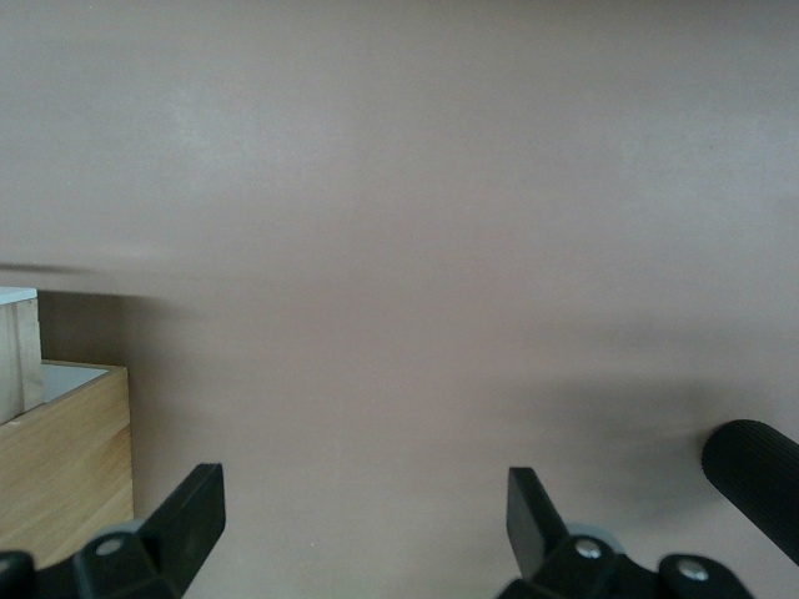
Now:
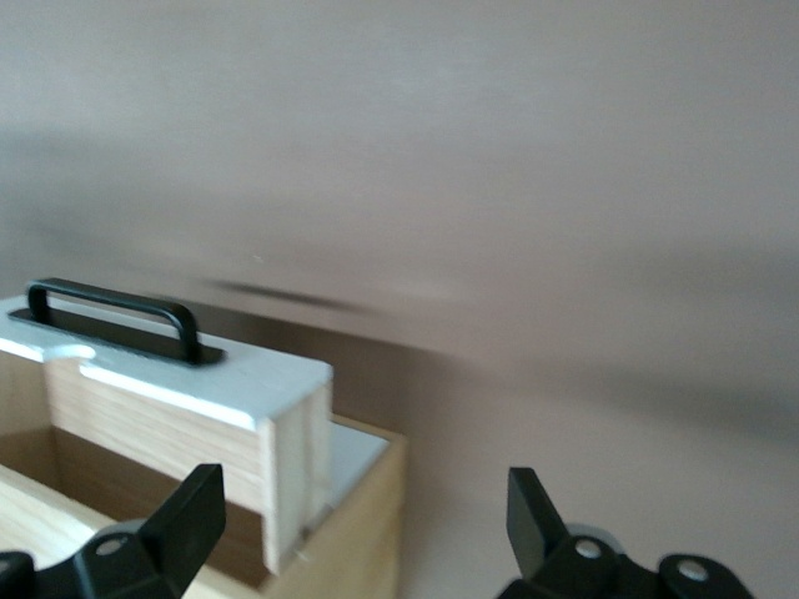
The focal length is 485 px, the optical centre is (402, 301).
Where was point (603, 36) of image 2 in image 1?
[218, 88]
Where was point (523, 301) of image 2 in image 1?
[195, 253]
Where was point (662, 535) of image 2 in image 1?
[303, 403]
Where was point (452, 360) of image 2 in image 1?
[153, 301]
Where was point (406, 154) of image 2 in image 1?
[104, 156]
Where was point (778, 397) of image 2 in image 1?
[343, 296]
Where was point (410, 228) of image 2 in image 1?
[112, 208]
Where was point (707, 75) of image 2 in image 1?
[275, 113]
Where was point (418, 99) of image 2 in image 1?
[109, 119]
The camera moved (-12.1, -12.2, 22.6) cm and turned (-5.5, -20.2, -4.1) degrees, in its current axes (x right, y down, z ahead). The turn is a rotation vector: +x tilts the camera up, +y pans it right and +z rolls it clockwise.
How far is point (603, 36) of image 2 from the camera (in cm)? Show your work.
In image 1: (218, 88)
Lens distortion: small
Corrected for the turn = (218, 88) rotated by (5.5, 20.2, 4.1) degrees = (410, 39)
Shift in x = 410 − 603 = -193 px
Pixels from centre = 410 − 402 = 8 px
Depth = (focal length × move right − pixels from centre × move ahead) / shift = (485 × (-12.1) − 8 × 22.6) / (-193) = (-5868.5 − 180.8) / (-193) = -6049.3 / (-193) = 31.3 cm
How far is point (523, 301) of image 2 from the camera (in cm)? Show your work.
In image 1: (195, 253)
Lens distortion: small
Corrected for the turn = (195, 253) rotated by (5.5, 20.2, 4.1) degrees = (381, 203)
Shift in x = 381 − 523 = -142 px
Pixels from centre = 381 − 402 = -21 px
Depth = (focal length × move right − pixels from centre × move ahead) / shift = (485 × (-12.1) − (-21) × 22.6) / (-142) = (-5868.5 − (-474.6)) / (-142) = -5393.9 / (-142) = 38.0 cm
